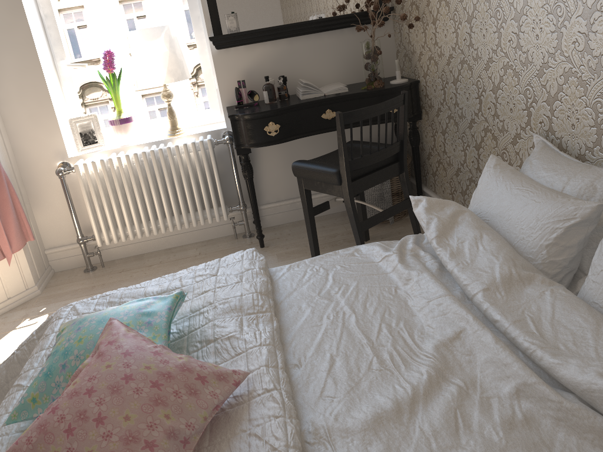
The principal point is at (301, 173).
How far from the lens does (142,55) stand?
2.97m

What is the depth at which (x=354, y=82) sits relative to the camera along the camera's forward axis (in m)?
3.26

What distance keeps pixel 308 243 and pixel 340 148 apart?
95 centimetres

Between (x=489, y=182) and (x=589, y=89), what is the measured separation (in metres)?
0.41

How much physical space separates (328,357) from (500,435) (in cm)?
43

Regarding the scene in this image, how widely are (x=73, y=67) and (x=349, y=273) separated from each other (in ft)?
7.74

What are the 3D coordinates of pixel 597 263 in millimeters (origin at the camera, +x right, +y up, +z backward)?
(691, -210, -1213)

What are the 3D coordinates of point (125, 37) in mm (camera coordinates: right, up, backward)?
(-1086, 839, -3209)

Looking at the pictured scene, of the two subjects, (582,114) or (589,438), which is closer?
(589,438)

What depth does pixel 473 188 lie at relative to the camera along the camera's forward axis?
2.55 meters

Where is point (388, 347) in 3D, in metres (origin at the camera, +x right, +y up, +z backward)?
(0.21, -0.42, -1.25)

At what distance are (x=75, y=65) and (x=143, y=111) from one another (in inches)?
18.8

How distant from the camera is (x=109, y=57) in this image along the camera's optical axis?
3.07m

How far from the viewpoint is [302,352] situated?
129 centimetres

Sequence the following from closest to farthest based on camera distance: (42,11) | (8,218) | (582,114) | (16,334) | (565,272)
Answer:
(565,272)
(582,114)
(16,334)
(8,218)
(42,11)

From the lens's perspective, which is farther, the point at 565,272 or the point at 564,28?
the point at 564,28

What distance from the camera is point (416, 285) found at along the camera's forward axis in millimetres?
1445

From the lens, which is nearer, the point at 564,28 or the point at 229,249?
the point at 564,28

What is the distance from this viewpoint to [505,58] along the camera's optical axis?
2.04 metres

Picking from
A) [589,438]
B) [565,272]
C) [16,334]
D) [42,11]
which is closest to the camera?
[589,438]

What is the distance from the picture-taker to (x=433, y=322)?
1.29m

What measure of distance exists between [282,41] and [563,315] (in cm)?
237

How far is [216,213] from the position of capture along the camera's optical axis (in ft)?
10.4
